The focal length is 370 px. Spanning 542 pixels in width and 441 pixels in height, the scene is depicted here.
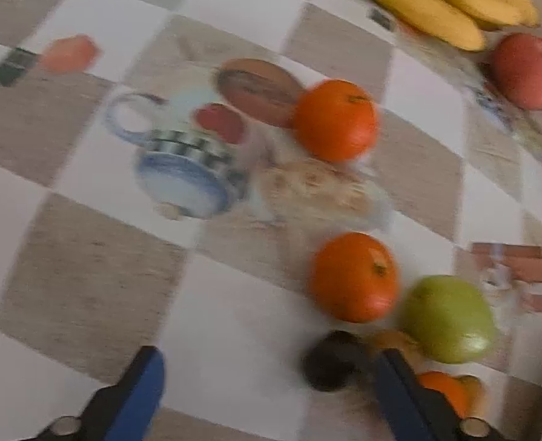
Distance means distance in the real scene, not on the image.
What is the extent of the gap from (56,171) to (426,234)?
187mm

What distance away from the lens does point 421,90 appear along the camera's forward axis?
22.8cm

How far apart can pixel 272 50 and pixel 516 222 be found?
20.1 centimetres

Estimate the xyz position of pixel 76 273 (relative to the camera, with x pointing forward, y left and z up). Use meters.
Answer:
(0.131, 0.076, -0.019)

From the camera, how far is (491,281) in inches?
7.83

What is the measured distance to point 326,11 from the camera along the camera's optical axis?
0.225 meters

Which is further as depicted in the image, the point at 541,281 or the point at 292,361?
the point at 541,281

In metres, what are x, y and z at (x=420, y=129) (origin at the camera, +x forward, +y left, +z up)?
(0.215, -0.093, 0.058)

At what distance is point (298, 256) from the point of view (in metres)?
0.163

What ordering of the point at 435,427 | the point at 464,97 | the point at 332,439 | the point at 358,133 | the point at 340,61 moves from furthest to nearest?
1. the point at 464,97
2. the point at 340,61
3. the point at 358,133
4. the point at 332,439
5. the point at 435,427

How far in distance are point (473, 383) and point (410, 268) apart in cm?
6.9

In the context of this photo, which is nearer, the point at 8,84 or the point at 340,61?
the point at 8,84

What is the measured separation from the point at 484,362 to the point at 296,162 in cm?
15.6

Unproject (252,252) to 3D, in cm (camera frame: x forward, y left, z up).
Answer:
(15.7, 0.8, -1.4)

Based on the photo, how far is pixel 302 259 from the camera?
0.537ft

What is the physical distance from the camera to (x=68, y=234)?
134mm

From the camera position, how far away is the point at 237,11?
200 millimetres

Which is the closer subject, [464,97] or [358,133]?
[358,133]

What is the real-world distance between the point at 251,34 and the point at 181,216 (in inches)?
4.67

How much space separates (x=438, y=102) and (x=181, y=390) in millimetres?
234

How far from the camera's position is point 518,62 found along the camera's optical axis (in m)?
0.247

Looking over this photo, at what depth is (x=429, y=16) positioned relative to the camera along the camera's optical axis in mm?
241

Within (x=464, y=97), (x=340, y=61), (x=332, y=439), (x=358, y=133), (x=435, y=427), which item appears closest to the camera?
(x=435, y=427)
